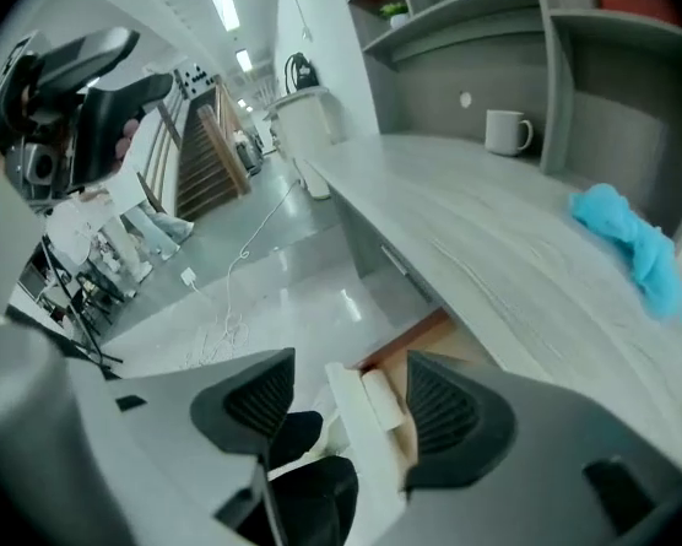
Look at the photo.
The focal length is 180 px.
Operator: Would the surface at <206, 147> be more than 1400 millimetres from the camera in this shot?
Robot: yep
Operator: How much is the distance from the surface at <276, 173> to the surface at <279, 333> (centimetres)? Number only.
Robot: 264
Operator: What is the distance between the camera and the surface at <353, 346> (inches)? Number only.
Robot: 34
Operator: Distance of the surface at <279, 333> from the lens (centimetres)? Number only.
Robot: 104
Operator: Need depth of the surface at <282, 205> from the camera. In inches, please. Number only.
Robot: 61
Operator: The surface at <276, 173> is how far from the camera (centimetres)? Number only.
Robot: 268
